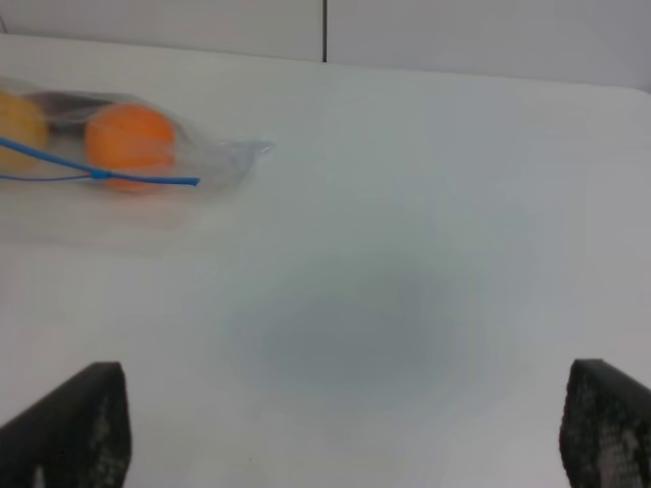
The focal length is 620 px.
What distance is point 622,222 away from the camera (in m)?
0.549

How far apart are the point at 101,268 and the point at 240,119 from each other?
0.721ft

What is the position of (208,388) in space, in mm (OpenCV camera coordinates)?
(-82, 98, 424)

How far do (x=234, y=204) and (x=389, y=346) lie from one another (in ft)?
0.625

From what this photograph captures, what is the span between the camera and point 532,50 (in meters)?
0.673

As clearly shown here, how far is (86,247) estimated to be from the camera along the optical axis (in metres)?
0.504

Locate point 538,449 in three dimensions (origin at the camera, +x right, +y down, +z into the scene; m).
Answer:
(0.136, 0.133, 0.405)

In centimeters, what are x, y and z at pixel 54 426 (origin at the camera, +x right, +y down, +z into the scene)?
(-4.1, 2.7, 9.4)

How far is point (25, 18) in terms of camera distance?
71.0 centimetres

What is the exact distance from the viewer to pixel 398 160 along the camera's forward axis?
595mm

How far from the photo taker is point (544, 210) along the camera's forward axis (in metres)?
0.555

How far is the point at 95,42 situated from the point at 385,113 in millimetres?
344

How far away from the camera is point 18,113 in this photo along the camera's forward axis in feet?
1.714

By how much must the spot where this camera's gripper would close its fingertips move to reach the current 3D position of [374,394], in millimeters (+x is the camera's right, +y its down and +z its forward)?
(30, 73, 306)

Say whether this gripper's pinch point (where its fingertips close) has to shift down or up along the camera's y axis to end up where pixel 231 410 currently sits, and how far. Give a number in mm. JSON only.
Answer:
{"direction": "down", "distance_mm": 80}

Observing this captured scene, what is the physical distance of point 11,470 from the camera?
0.082 meters

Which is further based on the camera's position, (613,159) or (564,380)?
(613,159)

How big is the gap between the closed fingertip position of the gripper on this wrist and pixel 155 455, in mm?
311

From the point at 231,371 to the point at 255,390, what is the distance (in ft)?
0.077

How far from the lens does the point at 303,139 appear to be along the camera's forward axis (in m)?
0.611

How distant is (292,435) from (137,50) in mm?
495

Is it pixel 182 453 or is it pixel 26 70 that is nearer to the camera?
pixel 182 453

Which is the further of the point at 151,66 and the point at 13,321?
the point at 151,66

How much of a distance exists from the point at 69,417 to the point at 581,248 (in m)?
0.497

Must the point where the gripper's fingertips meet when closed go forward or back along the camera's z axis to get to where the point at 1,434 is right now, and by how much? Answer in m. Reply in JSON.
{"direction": "back", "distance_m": 0.029}
